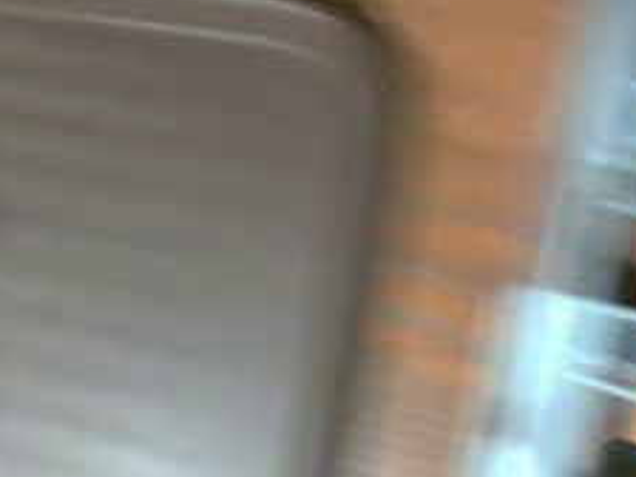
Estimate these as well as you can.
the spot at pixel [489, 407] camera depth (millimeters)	317
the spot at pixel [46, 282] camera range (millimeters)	335
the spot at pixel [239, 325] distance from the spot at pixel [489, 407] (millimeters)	86
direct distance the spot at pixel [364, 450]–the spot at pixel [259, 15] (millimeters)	154
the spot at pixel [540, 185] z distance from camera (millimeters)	314
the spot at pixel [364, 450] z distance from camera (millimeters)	320
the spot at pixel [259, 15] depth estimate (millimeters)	324
